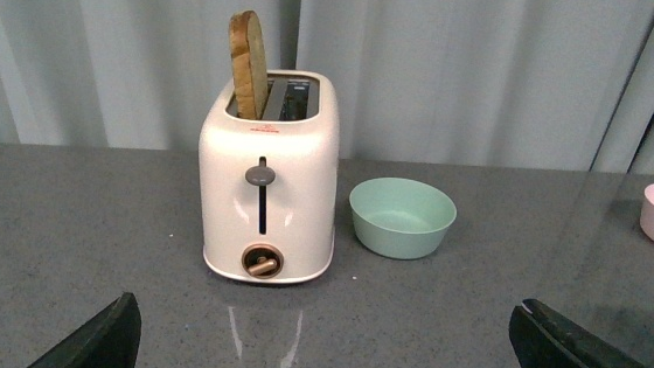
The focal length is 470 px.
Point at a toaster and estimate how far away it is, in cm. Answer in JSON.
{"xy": [269, 169], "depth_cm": 38.0}
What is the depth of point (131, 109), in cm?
71.5
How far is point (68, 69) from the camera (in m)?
0.702
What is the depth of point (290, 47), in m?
0.644
